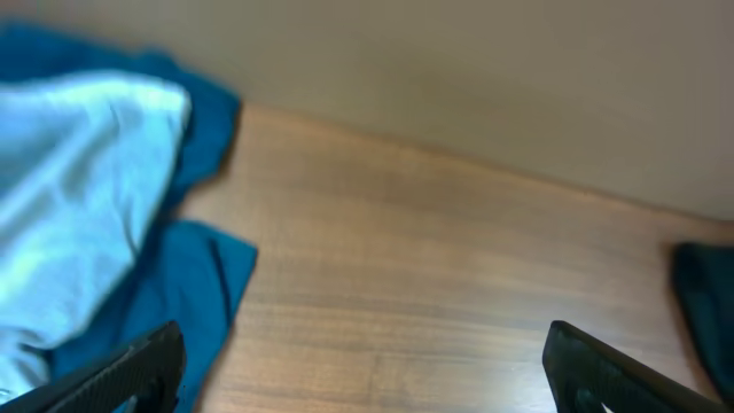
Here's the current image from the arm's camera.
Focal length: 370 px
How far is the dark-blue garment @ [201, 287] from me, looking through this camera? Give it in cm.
About 38.0 centimeters
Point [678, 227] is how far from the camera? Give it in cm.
About 62.5 centimeters
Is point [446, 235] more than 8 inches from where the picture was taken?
Yes
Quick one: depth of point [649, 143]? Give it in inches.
About 18.2 inches
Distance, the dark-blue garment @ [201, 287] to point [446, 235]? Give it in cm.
About 30.5 centimeters
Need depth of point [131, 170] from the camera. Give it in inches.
About 15.0 inches
